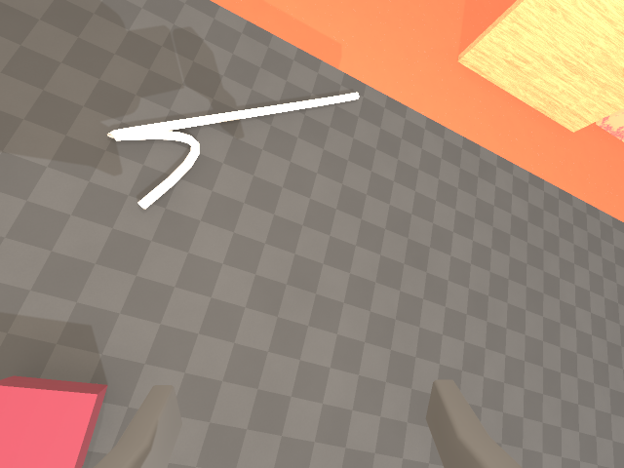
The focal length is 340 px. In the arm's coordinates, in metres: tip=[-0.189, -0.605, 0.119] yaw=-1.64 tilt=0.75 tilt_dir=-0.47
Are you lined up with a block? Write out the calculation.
Block: pixel (47, 421)
Going straight down, the gripper lands at: (239, 363)
Error right in the picture ≈ -0.083 m
Error up in the picture ≈ -0.016 m
Picture right, in the arm's axes = (cos(yaw), sin(yaw)) = (cos(-1.64), sin(-1.64)) = (-0.069, -0.998)
Picture up, in the arm's axes = (-sin(yaw), cos(yaw)) = (0.998, -0.069)
Move = error right × picture right + error up × picture up = -0.083 × (-0.069, -0.998) + (-0.016) × (0.998, -0.069) = (-0.010, 0.084) m
New position = tip + move = (-0.189, -0.605) + (-0.010, 0.084) = (-0.199, -0.521) m
Distance to move = √((-0.010)² + 0.084²) = 0.085 m
Lined up (within 0.02 m)? 0.085 ≥ 0.02, so no
